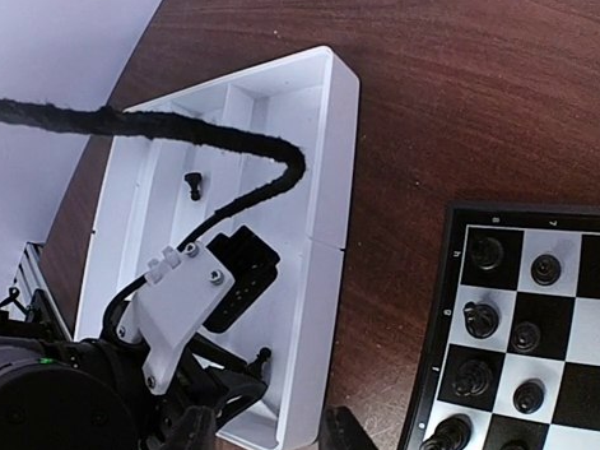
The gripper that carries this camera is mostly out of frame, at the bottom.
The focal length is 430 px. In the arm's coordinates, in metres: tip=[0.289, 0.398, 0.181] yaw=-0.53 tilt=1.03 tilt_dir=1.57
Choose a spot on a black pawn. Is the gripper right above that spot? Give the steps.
Black pawn: at (480, 318)
Going straight down, the gripper lands at: (448, 389)
Gap right in the image ≈ 0.022 m
Gap up in the image ≈ 0.034 m
Image right, in the arm's axes = (cos(yaw), sin(yaw)) = (cos(-0.53), sin(-0.53)) = (0.863, -0.506)
Image up, in the arm's axes = (-sin(yaw), cos(yaw)) = (0.506, 0.863)
Move = gap right · image right + gap up · image up = 0.022 · (0.863, -0.506) + 0.034 · (0.506, 0.863) = (0.036, 0.018) m
New position = tip + move = (0.289, 0.398) + (0.036, 0.018) = (0.325, 0.416) m
Length of the move = √(0.036² + 0.018²) = 0.040 m
Lined up (within 0.02 m)? 0.040 ≥ 0.02, so no
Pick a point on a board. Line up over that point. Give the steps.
Board: at (591, 441)
Going straight down, the gripper lands at: (448, 389)
Gap right in the image ≈ 0.073 m
Gap up in the image ≈ -0.038 m
Image right, in the arm's axes = (cos(yaw), sin(yaw)) = (cos(-0.53), sin(-0.53)) = (0.863, -0.506)
Image up, in the arm's axes = (-sin(yaw), cos(yaw)) = (0.506, 0.863)
Move = gap right · image right + gap up · image up = 0.073 · (0.863, -0.506) + (-0.038) · (0.506, 0.863) = (0.044, -0.070) m
New position = tip + move = (0.289, 0.398) + (0.044, -0.070) = (0.333, 0.328) m
Length of the move = √(0.044² + (-0.070)²) = 0.083 m
Already lined up (within 0.02 m)? 0.083 ≥ 0.02, so no
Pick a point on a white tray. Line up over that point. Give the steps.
White tray: at (300, 97)
Going straight down, the gripper lands at: (448, 389)
Gap right in the image ≈ -0.087 m
Gap up in the image ≈ 0.224 m
Image right, in the arm's axes = (cos(yaw), sin(yaw)) = (cos(-0.53), sin(-0.53)) = (0.863, -0.506)
Image up, in the arm's axes = (-sin(yaw), cos(yaw)) = (0.506, 0.863)
Move = gap right · image right + gap up · image up = -0.087 · (0.863, -0.506) + 0.224 · (0.506, 0.863) = (0.038, 0.237) m
New position = tip + move = (0.289, 0.398) + (0.038, 0.237) = (0.327, 0.635) m
Length of the move = √(0.038² + 0.237²) = 0.240 m
Already lined up (within 0.02 m)? 0.240 ≥ 0.02, so no
